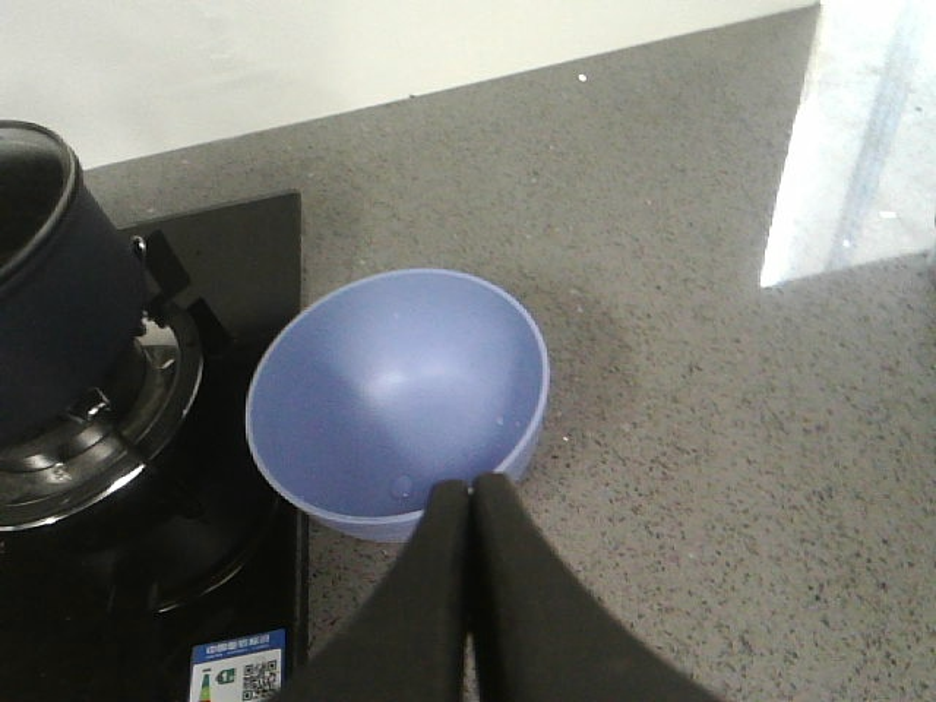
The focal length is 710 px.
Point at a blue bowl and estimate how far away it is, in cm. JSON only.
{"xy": [404, 383], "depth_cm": 41.0}
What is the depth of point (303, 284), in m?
0.509
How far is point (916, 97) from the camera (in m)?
0.539
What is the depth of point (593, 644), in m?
0.069
